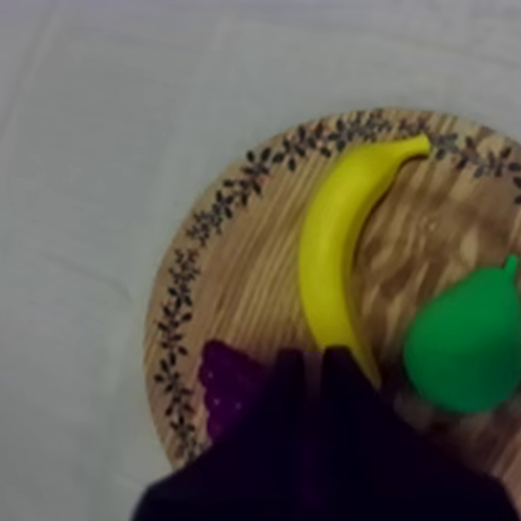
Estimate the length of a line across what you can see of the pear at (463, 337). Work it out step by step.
Actual size ≈ 7.3 cm
Endpoints: (457, 283), (472, 411)
Size in pixels = √((472 - 457)² + (411 - 283)²) = 129 px
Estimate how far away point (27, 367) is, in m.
0.41
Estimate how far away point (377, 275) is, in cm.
34.4
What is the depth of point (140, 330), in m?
0.38
